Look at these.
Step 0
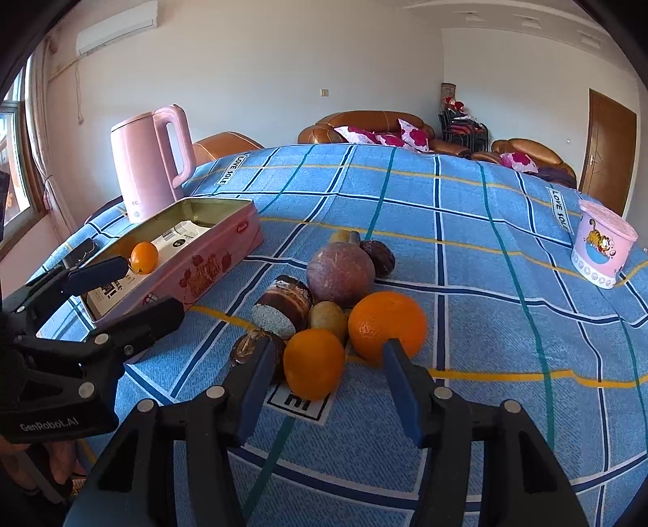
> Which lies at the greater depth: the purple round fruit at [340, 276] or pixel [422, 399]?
The purple round fruit at [340, 276].
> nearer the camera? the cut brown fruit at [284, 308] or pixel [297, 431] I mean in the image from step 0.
Pixel [297, 431].
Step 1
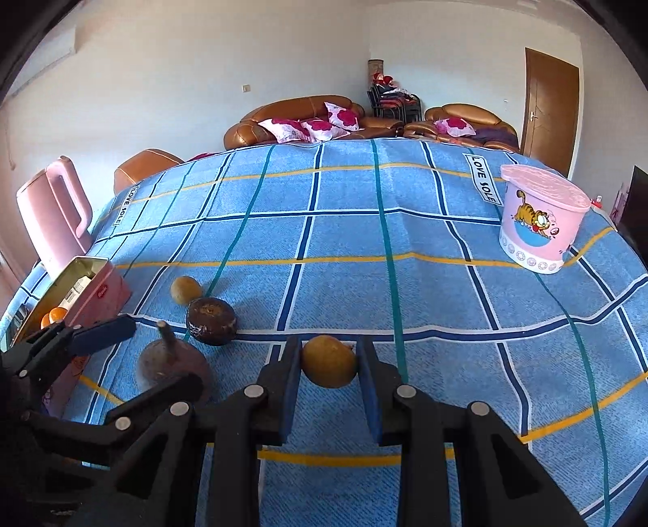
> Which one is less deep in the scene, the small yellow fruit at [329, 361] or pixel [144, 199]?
The small yellow fruit at [329, 361].
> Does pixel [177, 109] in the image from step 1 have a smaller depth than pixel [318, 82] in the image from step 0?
Yes.
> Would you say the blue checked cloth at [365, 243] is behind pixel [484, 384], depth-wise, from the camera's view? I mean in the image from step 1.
Yes.
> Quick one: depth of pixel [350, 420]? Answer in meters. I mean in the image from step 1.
0.115 m.
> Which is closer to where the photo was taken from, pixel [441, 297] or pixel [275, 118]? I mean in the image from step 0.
Pixel [441, 297].
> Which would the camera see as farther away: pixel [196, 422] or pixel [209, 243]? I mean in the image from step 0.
Pixel [209, 243].
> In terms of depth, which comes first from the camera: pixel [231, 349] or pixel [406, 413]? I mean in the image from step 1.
Pixel [406, 413].
